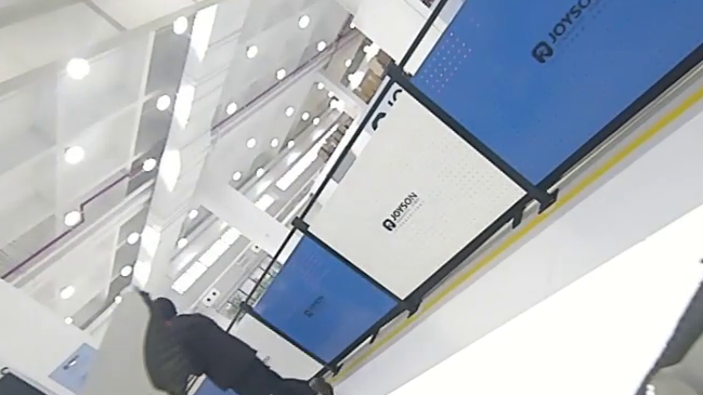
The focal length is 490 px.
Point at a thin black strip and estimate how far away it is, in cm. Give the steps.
Pixel: (399, 78)
Opposite edges: (388, 67), (540, 199)
Apparent size = √((540 − 388)² + (199 − 67)²) = 201 px
Actual size ≈ 107.5 cm
Depth = focal length × actual size ÷ apparent size = 490 × 107.5 ÷ 201 = 262.1 cm
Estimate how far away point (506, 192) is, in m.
2.759
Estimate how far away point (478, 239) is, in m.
3.013
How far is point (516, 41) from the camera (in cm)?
225.0
